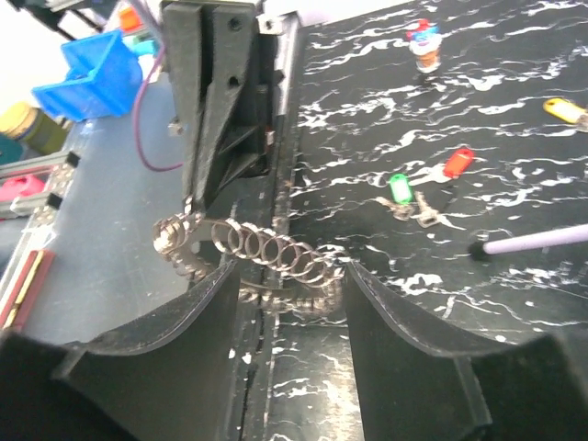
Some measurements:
> Someone who gets it wrong says the green-tagged key seen at [399, 181] is on which side of the gripper in the camera view, right or left?
Left.
> For the silver key seen at [427, 218] to stay on its side of the gripper but get farther away, must it move left or right in the camera's view?
Right.
